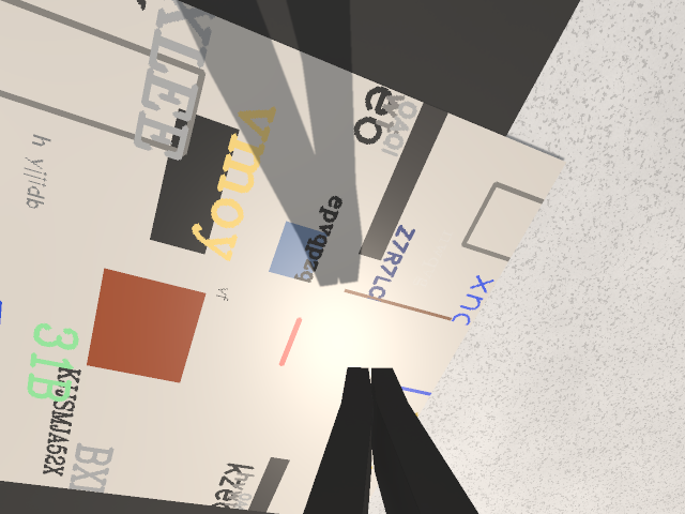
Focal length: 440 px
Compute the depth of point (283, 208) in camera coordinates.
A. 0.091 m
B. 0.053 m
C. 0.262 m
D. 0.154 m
D.
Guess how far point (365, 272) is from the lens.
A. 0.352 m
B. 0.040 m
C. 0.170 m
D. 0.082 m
C.
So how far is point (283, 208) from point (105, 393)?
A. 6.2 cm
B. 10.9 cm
B.
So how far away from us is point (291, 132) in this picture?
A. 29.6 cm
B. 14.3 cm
B.
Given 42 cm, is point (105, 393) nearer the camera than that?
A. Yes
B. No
A.
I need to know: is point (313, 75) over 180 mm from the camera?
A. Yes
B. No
B.
